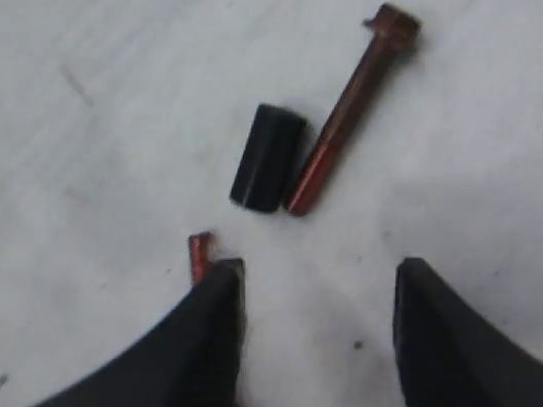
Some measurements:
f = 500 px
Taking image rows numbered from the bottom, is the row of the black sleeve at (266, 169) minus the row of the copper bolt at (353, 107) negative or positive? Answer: negative
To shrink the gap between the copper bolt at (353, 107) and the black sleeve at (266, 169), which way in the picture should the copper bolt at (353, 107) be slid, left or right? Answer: left
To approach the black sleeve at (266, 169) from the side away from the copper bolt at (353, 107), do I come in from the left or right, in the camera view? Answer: left
